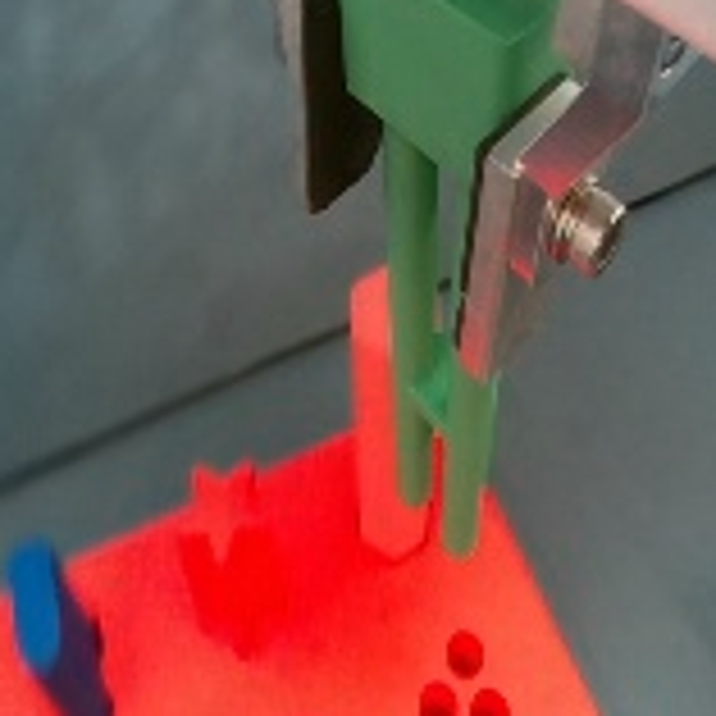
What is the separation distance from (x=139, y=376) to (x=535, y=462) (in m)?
0.226

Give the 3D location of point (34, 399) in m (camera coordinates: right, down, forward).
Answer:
(-0.178, 0.017, 0.393)

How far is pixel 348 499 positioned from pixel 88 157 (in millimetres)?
204

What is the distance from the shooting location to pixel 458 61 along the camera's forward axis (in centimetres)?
11.9

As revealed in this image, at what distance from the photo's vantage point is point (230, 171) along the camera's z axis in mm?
413

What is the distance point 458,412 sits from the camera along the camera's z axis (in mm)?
175

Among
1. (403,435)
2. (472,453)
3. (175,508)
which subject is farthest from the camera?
(175,508)

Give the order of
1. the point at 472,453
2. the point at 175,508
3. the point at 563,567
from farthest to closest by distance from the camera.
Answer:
the point at 175,508
the point at 563,567
the point at 472,453

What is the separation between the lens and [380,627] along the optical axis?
294 millimetres

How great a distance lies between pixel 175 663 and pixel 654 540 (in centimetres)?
24.2

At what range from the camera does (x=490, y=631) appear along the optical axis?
11.49 inches

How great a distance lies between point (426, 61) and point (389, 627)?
210 mm

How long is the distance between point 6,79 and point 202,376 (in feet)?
0.511

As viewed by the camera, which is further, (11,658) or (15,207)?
(15,207)

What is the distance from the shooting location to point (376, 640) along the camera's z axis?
292 millimetres

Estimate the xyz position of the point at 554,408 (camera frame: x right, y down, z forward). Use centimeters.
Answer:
(11.3, 2.2, 41.1)

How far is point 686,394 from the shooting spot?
1.358 feet

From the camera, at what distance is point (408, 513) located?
29.3 cm

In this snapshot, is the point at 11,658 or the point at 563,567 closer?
the point at 11,658

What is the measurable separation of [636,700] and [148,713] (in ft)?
0.714

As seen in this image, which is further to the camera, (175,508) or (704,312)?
(704,312)

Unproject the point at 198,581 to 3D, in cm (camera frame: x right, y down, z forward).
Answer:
(-6.2, 6.6, 27.8)

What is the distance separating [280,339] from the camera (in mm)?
429
